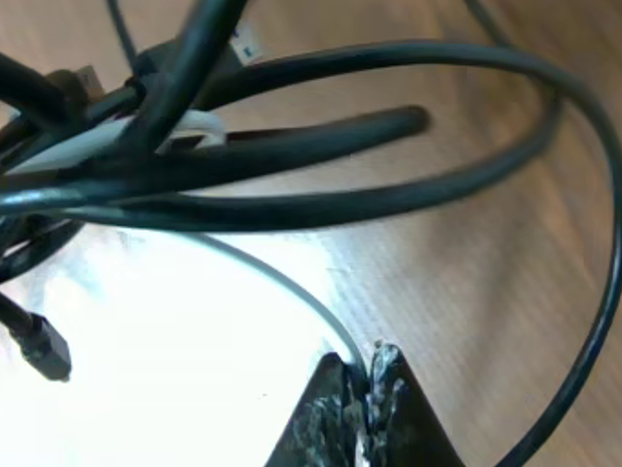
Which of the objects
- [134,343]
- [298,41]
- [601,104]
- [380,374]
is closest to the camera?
[380,374]

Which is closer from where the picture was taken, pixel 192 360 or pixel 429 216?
pixel 429 216

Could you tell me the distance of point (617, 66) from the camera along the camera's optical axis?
0.745 feet

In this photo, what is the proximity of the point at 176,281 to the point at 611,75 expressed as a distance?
8.47 inches

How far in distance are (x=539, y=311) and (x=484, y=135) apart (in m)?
0.075

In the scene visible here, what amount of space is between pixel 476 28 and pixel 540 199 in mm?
78

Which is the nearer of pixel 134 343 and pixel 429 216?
pixel 429 216

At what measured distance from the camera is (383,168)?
0.847 ft

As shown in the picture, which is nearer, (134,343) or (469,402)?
(469,402)

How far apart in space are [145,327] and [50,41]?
0.163 m

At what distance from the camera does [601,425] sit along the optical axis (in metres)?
0.229

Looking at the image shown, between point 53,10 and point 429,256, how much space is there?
24.2 centimetres

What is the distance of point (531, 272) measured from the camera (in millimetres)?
238

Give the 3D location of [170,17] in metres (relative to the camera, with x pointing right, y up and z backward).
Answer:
(-0.071, 0.110, -0.297)

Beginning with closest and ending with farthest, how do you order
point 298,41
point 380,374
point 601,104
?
point 380,374 < point 601,104 < point 298,41

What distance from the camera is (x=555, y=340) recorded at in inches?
9.24

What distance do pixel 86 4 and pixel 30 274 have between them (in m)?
0.146

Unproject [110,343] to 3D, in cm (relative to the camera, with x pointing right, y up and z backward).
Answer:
(-9.9, -5.4, -30.4)

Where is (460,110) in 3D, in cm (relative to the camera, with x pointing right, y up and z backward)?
(6.4, 5.3, -24.8)

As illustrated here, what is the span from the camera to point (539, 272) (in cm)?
23.7

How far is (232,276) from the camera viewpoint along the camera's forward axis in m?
0.282

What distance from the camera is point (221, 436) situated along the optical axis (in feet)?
0.927

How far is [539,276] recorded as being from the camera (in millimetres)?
237
